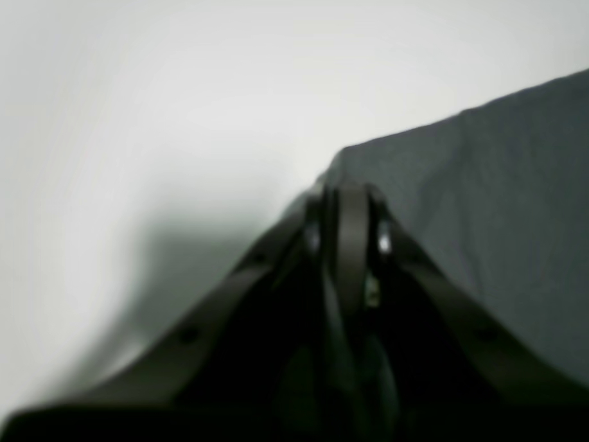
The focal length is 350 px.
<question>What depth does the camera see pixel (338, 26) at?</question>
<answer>roughly 18.7cm</answer>
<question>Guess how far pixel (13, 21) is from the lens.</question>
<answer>roughly 17.2cm</answer>
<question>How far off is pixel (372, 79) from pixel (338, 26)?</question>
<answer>roughly 3.3cm</answer>
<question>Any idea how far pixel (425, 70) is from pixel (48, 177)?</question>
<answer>roughly 19.5cm</answer>
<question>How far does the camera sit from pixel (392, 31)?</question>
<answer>roughly 19.1cm</answer>
